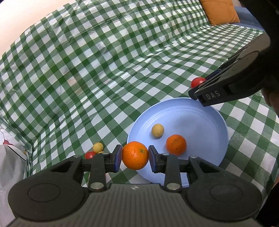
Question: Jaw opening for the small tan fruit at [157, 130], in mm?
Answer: 27 mm

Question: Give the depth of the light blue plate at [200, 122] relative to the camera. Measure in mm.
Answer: 257 mm

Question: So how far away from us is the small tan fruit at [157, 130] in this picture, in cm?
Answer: 26.4 cm

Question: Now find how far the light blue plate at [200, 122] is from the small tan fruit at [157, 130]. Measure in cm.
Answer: 9.6 cm

